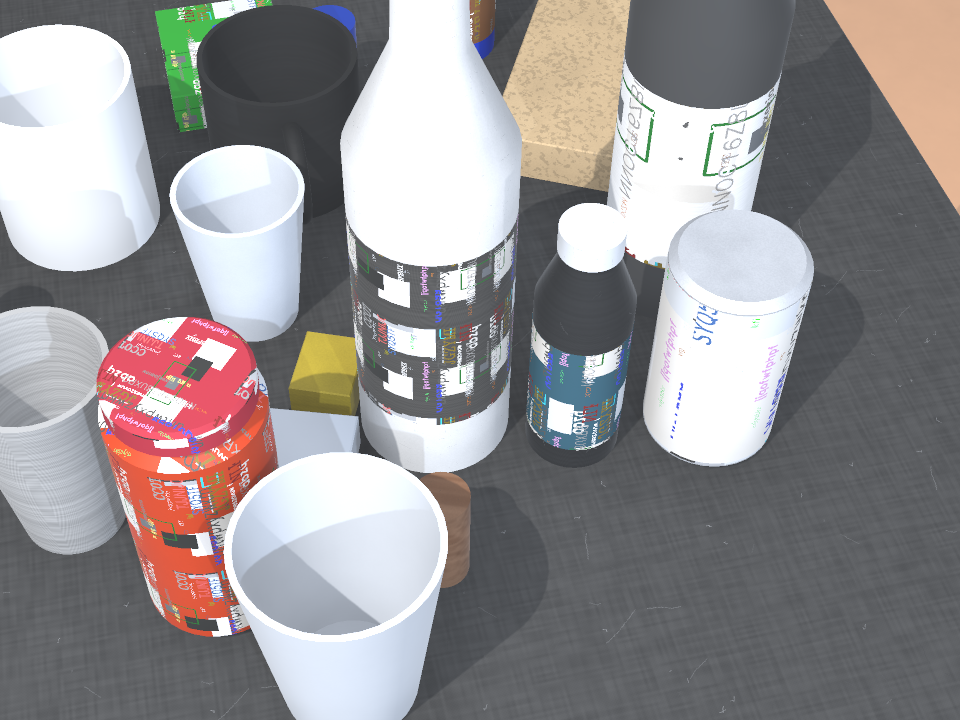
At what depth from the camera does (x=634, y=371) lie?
77.5 centimetres

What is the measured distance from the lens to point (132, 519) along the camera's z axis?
0.611 metres

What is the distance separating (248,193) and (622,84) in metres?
0.204

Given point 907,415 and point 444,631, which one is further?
point 907,415

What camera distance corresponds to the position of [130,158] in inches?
30.90

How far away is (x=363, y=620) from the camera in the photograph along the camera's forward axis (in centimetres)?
67.2

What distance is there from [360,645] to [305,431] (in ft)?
0.612

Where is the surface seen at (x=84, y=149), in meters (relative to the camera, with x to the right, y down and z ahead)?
(-0.204, -0.108, 0.754)

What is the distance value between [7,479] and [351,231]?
18.7cm

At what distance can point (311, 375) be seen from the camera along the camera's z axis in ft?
2.426

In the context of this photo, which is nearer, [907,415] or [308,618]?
[308,618]

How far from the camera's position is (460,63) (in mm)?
567

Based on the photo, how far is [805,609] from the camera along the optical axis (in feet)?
2.247

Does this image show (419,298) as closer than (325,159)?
Yes

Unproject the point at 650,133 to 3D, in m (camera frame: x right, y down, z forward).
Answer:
(0.082, -0.109, 0.707)

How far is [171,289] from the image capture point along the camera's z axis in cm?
80.8

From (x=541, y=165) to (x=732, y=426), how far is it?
0.228 m
